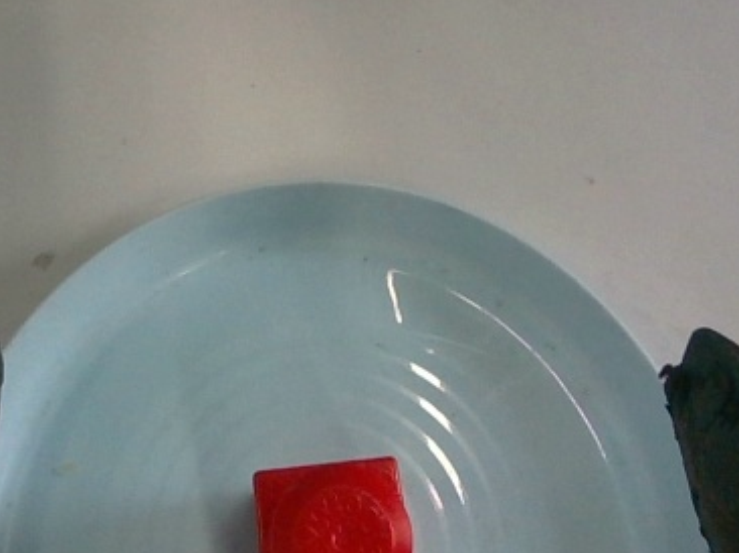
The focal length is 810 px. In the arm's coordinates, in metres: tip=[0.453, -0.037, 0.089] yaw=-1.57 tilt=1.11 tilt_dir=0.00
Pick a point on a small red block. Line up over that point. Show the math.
Small red block: pixel (340, 543)
Going straight down, the gripper lands at: (306, 466)
Gap right in the picture ~ 0.006 m
Gap up in the picture ~ -0.014 m
Picture right, in the arm's axes = (cos(yaw), sin(yaw)) = (cos(-1.57), sin(-1.57)) = (0.001, -1.000)
Picture up, in the arm's axes = (-sin(yaw), cos(yaw)) = (1.000, 0.001)
Move = gap right * picture right + gap up * picture up = 0.006 * (0.001, -1.000) + (-0.014) * (1.000, 0.001) = (-0.014, -0.006) m
Goal = tip + move = (0.453, -0.037) + (-0.014, -0.006) = (0.439, -0.043) m
Length of the move = sqrt((-0.014)**2 + (-0.006)**2) = 0.015 m
Lined up before the move (within 0.02 m)? 0.015 < 0.02, so yes
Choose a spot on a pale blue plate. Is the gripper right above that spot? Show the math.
Pale blue plate: pixel (213, 471)
Going straight down, the gripper lands at: (306, 466)
Gap right in the picture ~ -0.021 m
Gap up in the picture ~ 0.010 m
Picture right, in the arm's axes = (cos(yaw), sin(yaw)) = (cos(-1.57), sin(-1.57)) = (0.001, -1.000)
Picture up, in the arm's axes = (-sin(yaw), cos(yaw)) = (1.000, 0.001)
Move = gap right * picture right + gap up * picture up = -0.021 * (0.001, -1.000) + 0.010 * (1.000, 0.001) = (0.010, 0.021) m
Goal = tip + move = (0.453, -0.037) + (0.010, 0.021) = (0.463, -0.016) m
Length of the move = sqrt(0.010**2 + 0.021**2) = 0.023 m
Lined up (within 0.02 m)? 0.023 >= 0.02, so no
